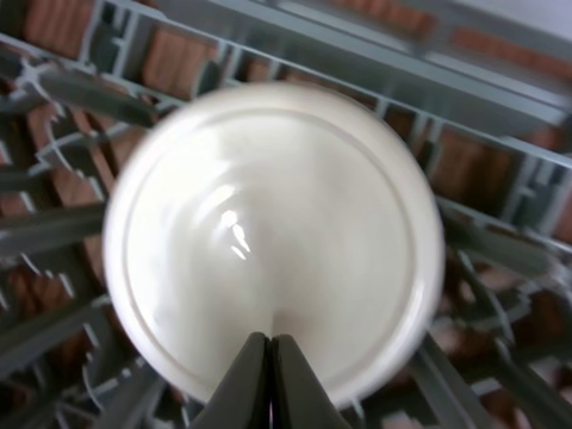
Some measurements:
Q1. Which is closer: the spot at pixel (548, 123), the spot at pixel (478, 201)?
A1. the spot at pixel (548, 123)

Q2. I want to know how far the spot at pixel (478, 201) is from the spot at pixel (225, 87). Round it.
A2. about 13 cm

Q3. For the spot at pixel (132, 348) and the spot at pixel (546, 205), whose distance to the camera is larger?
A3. the spot at pixel (132, 348)

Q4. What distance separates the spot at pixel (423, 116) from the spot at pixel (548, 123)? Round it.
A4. about 5 cm

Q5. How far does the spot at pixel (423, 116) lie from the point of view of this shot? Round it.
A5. about 18 cm

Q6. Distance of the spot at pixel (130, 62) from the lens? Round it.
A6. about 19 cm

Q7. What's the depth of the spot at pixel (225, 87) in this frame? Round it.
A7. about 18 cm

